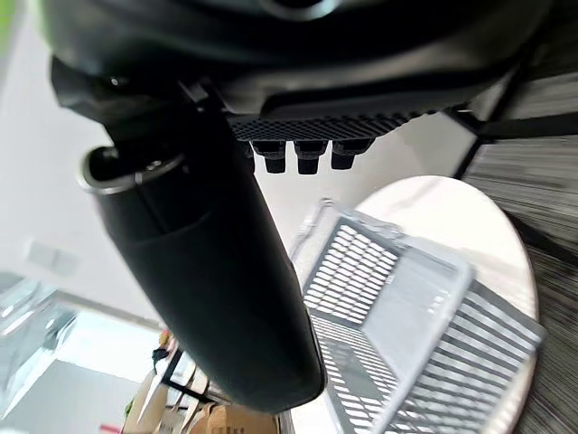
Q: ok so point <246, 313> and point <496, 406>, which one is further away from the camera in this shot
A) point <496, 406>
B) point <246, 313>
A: A)
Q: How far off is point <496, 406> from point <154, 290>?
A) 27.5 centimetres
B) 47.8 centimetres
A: B)
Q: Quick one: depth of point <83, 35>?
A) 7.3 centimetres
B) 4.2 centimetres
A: B)
